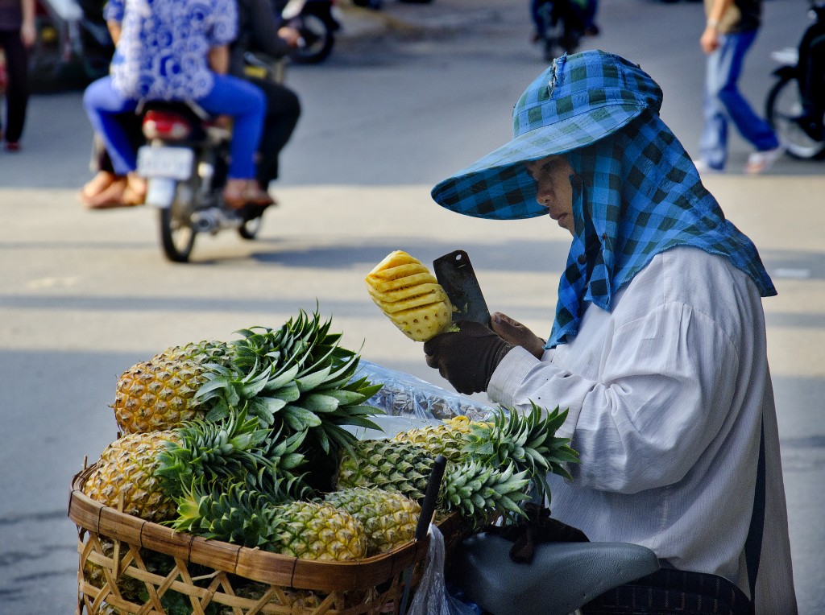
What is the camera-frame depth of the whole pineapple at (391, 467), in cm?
569.3
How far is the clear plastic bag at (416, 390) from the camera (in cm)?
604.0
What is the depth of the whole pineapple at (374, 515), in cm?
558.5
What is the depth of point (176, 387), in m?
5.777
